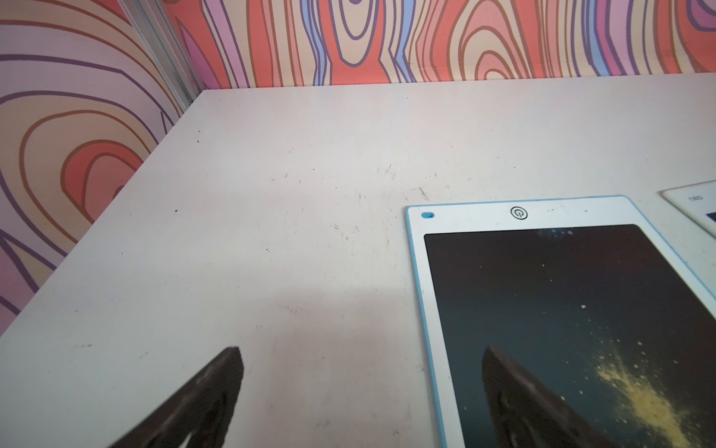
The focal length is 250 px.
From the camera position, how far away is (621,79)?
0.339m

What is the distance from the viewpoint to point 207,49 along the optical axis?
38.0cm

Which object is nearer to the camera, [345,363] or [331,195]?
[345,363]

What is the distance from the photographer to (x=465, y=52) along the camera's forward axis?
0.367m

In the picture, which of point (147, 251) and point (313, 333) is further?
point (147, 251)

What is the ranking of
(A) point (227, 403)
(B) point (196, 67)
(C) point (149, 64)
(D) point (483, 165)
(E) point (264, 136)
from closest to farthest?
(A) point (227, 403), (D) point (483, 165), (E) point (264, 136), (C) point (149, 64), (B) point (196, 67)

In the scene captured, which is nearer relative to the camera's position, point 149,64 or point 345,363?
point 345,363

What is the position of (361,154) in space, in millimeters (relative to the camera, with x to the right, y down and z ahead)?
(4, -67, 271)

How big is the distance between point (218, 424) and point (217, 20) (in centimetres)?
45.6

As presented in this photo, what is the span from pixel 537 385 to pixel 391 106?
0.317 meters

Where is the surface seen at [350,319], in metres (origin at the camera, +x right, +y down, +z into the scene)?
(-0.005, 0.061, 0.166)

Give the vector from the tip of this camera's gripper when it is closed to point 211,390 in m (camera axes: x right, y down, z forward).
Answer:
(-0.047, 0.000, -0.016)

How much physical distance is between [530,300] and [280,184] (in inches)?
8.81

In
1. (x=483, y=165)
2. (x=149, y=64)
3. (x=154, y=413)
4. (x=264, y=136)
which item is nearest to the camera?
(x=154, y=413)

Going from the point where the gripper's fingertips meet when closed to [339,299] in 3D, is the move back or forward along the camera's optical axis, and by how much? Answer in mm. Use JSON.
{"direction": "forward", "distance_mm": 79}

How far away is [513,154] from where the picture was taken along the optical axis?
0.257m

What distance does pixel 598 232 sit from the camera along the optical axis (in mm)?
194

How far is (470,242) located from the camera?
19.5 cm

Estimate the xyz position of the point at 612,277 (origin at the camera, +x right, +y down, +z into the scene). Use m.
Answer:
(0.175, 0.037, 0.172)

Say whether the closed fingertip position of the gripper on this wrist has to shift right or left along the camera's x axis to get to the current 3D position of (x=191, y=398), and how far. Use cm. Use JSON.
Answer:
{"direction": "left", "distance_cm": 4.8}

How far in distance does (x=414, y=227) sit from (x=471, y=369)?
0.099m

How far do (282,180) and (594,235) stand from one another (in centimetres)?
27.1

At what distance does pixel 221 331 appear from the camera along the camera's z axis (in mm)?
166

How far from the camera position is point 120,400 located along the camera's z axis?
147 millimetres

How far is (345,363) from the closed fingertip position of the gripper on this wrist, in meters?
0.063

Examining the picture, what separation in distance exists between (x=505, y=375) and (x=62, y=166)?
39.0 centimetres

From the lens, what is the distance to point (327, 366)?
0.492ft
